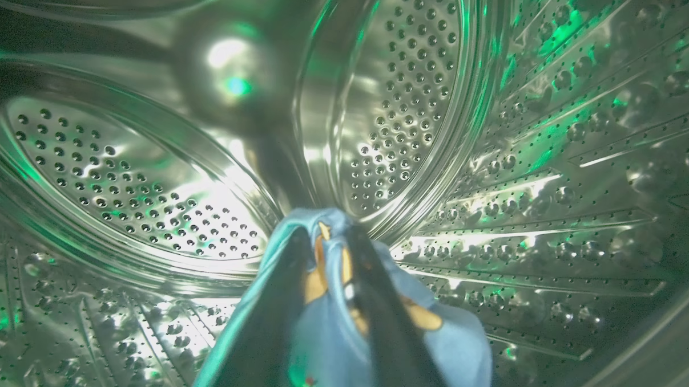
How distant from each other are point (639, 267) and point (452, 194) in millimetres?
151

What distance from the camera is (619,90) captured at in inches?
6.96

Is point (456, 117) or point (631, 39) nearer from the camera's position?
point (631, 39)

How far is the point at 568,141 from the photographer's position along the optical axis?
0.208m

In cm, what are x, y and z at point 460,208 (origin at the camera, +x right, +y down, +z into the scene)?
(11.4, 1.5, 28.2)

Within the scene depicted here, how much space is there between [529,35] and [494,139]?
0.288 ft

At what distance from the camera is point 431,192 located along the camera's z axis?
305mm

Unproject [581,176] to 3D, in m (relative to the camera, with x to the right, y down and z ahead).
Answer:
(0.167, -0.012, 0.199)

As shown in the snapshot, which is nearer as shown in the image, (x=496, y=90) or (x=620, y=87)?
(x=620, y=87)

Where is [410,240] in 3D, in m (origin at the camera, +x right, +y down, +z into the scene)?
(0.073, 0.053, 0.321)

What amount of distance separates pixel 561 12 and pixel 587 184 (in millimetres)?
125

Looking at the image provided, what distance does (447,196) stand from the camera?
29.7cm

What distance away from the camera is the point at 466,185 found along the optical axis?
28.3cm

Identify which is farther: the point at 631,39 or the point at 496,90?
the point at 496,90

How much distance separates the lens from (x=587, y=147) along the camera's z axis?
0.196 m

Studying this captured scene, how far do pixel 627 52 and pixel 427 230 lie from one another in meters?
0.209

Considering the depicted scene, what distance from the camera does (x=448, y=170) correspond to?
29.4 centimetres

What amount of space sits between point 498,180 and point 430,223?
0.081 meters

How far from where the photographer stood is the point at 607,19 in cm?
17.3

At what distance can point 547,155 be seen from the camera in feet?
0.727

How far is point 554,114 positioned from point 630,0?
0.265 ft
